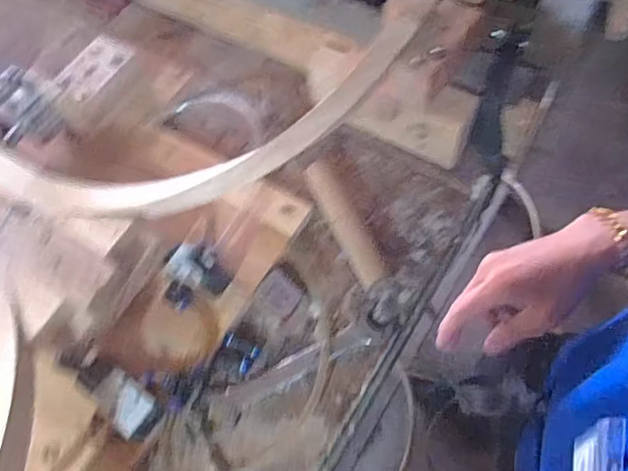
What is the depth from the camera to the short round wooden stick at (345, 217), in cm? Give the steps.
Edges: (312, 162), (378, 283)
Physical size across the line of sight ≈ 17.8 cm
Size in pixels = sqrt((378 - 312)^2 + (283 - 162)^2) = 138 px
Focal length ≈ 530 px
Distance = focal length * physical size / size in pixels = 530 * 17.8 / 138 = 68.4 cm
